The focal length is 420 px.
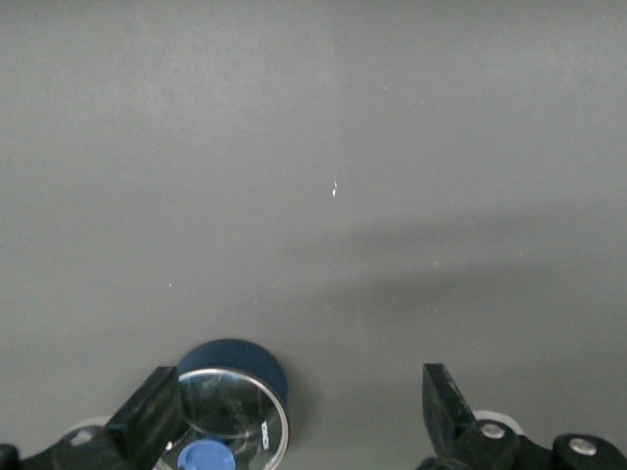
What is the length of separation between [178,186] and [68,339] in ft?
0.837

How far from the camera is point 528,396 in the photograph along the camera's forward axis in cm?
58.5

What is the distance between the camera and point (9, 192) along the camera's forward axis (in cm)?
50.7

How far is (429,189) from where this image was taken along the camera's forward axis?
20.26 inches

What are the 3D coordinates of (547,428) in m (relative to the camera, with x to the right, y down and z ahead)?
(0.345, 0.287, 0.598)

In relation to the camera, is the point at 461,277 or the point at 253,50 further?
the point at 461,277

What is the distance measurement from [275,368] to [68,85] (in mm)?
421

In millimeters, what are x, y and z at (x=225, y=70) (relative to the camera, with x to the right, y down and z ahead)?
(-100, -189, 478)

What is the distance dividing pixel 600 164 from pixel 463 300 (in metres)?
0.245

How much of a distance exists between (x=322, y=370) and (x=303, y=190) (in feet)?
0.815

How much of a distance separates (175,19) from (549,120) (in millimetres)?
455

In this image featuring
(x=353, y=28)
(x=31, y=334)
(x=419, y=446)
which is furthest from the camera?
(x=419, y=446)

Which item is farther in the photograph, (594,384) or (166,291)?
(594,384)

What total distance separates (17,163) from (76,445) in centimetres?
50.8

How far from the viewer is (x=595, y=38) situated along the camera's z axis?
1.556ft

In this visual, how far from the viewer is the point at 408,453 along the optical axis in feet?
1.978

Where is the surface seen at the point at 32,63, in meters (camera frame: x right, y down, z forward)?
(-0.314, -0.192, 0.474)

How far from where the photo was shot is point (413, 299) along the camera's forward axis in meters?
0.548

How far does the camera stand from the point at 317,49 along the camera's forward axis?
18.66 inches

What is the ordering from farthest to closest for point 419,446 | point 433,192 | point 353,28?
point 419,446, point 433,192, point 353,28

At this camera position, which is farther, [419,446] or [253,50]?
[419,446]

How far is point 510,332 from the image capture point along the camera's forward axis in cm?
56.1

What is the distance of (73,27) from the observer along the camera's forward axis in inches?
18.33
